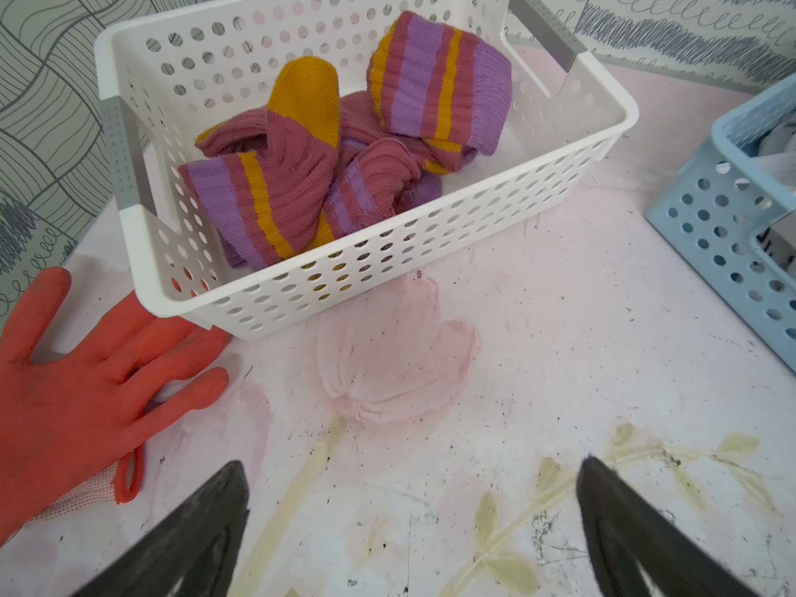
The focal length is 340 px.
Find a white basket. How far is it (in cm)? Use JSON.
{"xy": [190, 64], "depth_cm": 25.5}
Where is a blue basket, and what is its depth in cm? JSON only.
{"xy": [725, 200], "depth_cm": 21.3}
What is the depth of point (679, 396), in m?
0.225
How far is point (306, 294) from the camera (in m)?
0.203
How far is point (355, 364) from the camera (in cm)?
22.6
